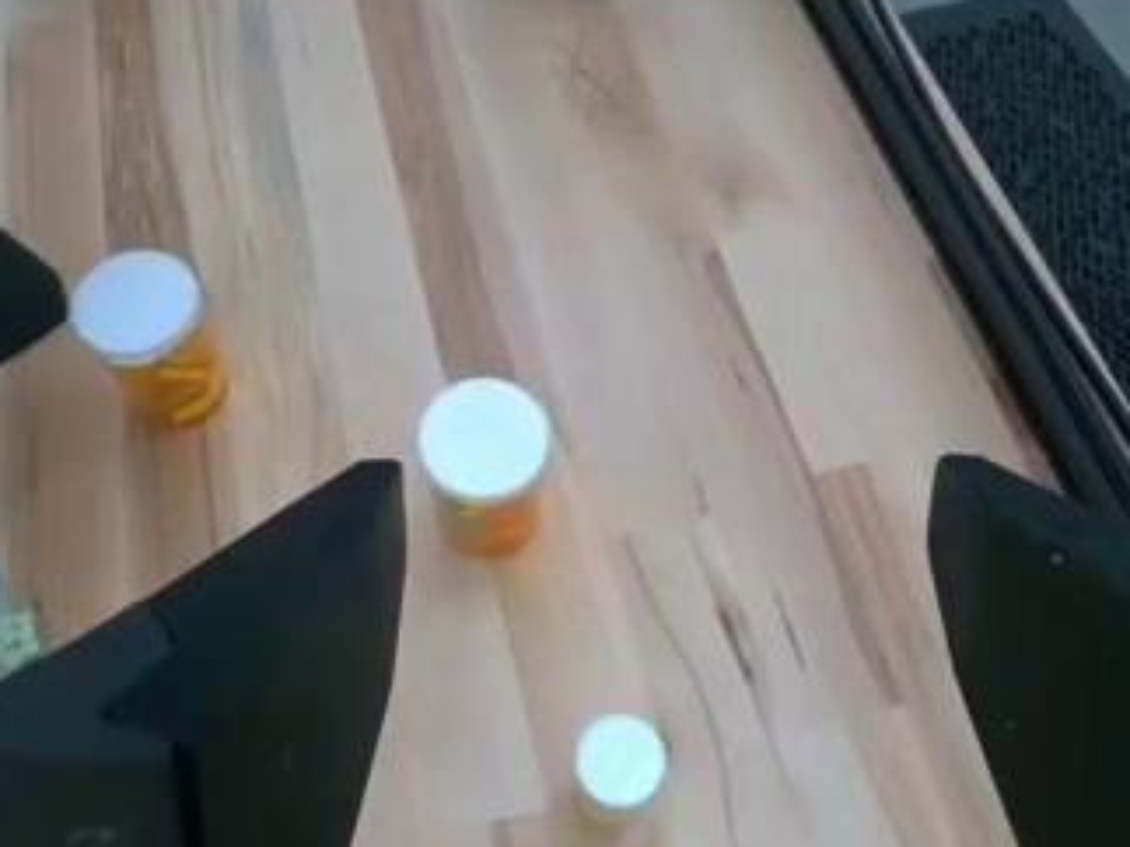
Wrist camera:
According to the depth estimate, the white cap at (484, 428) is 38.8 centimeters from the camera.
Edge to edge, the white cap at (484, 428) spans 4.4 centimeters.
